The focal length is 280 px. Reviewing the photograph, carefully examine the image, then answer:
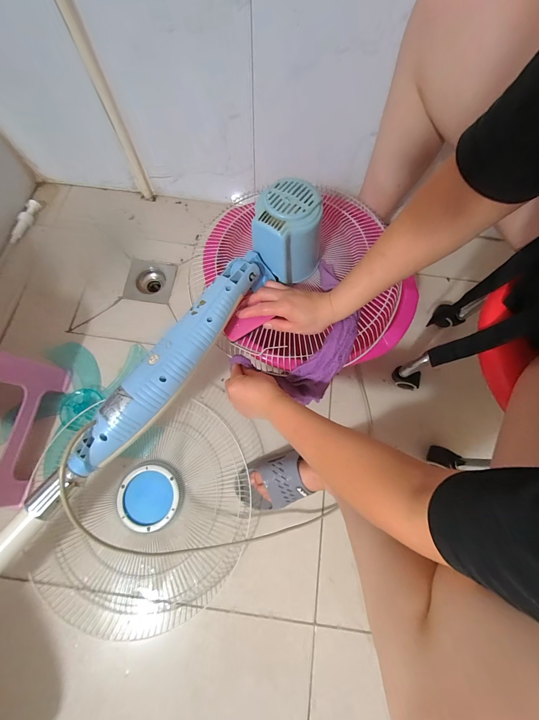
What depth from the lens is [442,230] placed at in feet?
1.02

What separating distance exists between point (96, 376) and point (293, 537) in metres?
0.57

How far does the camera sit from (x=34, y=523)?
0.36 meters

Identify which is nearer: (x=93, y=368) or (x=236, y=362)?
(x=236, y=362)

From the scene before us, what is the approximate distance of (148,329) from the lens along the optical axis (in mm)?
718

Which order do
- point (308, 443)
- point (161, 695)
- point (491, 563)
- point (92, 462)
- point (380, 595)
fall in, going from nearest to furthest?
point (491, 563)
point (380, 595)
point (308, 443)
point (92, 462)
point (161, 695)

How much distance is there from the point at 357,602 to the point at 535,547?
21.00 inches

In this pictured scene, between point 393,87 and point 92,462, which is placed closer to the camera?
point 92,462

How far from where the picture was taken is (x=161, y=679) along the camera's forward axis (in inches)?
20.88

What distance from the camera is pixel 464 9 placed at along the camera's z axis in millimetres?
340

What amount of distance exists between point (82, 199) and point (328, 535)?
112.5cm

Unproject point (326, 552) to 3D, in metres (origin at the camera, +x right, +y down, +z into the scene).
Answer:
(0.115, 0.391, 0.572)

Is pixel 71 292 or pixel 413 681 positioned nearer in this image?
pixel 413 681

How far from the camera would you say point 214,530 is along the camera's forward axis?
22.27 inches

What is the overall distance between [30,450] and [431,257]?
2.632 feet

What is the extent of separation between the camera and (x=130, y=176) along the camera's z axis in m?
0.83

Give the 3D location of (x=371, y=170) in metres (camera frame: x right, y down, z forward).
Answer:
(0.196, -0.363, 0.541)

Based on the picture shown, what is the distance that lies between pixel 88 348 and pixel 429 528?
2.491 ft

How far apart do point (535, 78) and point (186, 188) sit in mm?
792

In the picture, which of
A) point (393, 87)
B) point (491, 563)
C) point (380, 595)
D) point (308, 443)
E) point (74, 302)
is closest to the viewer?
point (491, 563)

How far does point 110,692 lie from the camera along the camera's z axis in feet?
1.69

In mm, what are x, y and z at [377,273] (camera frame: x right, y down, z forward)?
(145, -115, 377)

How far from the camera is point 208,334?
1.353 feet
